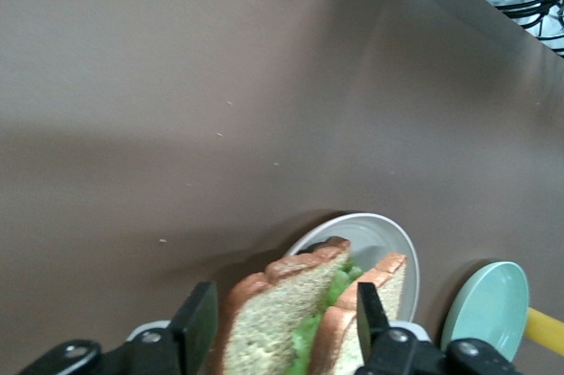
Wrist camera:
Query: For alignment with the plate at (375, 235), what lateral step should the arm take? [inches]
Result: Right by 3.0in.
Query: how far is the hand from the sandwich at (288, 324) at the finger tips
[inches]
Result: 5.4in.
Query: Would moving the gripper 3.9in in its pointing direction leave it still before the plate at (375, 235)?
Result: Yes.
